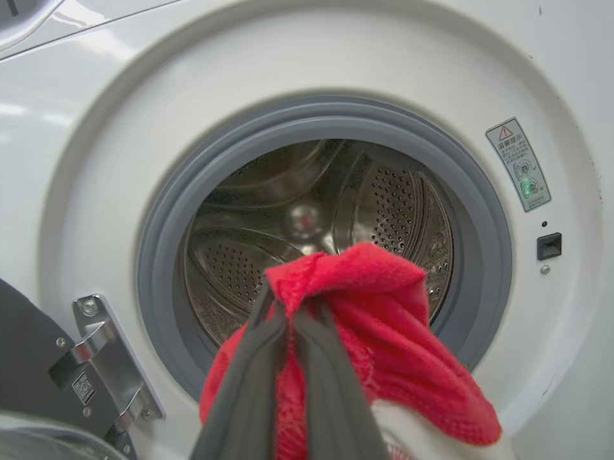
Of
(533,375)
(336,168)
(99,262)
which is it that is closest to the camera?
(99,262)

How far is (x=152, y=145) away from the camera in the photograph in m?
0.21

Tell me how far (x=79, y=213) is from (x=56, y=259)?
3.9cm

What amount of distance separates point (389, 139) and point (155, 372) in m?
0.27

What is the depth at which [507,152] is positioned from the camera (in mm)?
236

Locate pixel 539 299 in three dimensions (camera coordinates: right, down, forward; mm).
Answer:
(207, 62, 277)

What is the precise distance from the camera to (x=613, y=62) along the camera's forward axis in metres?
0.21

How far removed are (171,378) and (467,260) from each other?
28.1cm

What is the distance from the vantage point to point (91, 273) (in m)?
0.23

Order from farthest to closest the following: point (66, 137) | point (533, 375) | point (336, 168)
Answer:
point (336, 168) > point (533, 375) > point (66, 137)

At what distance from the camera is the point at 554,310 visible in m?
0.28

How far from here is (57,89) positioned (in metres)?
0.18

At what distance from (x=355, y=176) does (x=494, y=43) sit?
32.9 centimetres

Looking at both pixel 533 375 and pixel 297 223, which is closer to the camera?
pixel 533 375

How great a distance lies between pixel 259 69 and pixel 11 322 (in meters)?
0.21

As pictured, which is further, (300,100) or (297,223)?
(297,223)

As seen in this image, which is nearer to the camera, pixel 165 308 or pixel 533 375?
pixel 165 308

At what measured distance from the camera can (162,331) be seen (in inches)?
9.83

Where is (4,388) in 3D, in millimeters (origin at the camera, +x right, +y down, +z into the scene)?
(-160, 84, 154)

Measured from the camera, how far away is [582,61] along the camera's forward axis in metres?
0.21

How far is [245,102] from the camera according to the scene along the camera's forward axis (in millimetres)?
209

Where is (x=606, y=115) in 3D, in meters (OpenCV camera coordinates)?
(0.218, -0.083, 0.218)

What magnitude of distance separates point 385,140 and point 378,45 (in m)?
0.06
